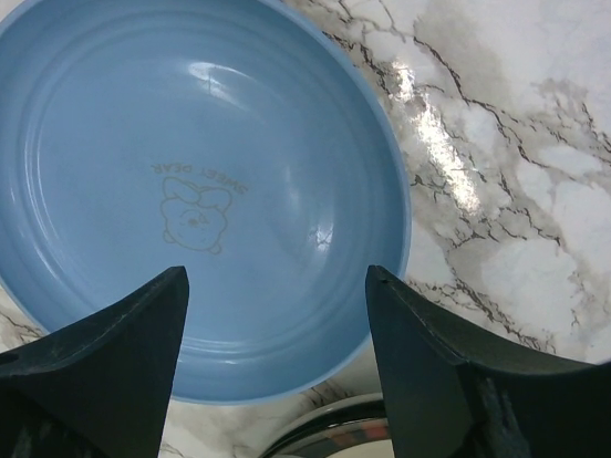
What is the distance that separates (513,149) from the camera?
198 mm

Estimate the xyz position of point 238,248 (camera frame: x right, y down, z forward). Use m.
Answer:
(-0.033, 0.009, 0.210)

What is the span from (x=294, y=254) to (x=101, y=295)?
10.8 centimetres

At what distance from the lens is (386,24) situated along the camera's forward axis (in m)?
0.179

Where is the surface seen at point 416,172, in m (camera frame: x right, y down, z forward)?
(0.052, -0.027, 0.205)

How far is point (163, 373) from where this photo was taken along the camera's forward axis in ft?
0.393

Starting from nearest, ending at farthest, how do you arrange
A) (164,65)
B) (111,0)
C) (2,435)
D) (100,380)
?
1. (2,435)
2. (100,380)
3. (111,0)
4. (164,65)

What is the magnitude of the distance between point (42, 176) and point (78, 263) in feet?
0.157

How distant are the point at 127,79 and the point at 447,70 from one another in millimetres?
137

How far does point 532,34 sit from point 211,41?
13.1 centimetres

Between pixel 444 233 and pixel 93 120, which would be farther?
pixel 444 233

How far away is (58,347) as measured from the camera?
0.081 meters

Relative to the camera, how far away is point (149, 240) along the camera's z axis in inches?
8.42

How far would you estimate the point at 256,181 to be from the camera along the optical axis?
0.196 metres

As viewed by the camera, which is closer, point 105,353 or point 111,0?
point 105,353

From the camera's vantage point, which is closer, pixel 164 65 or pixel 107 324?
pixel 107 324

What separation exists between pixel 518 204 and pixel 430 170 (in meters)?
0.046

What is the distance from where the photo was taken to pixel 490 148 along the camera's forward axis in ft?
0.651

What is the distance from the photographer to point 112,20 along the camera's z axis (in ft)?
0.543

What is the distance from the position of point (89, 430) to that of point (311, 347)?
0.145m

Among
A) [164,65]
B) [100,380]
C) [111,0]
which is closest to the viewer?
[100,380]

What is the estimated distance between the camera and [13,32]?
0.512ft

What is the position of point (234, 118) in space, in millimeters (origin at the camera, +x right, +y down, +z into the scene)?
(-31, -48, 186)
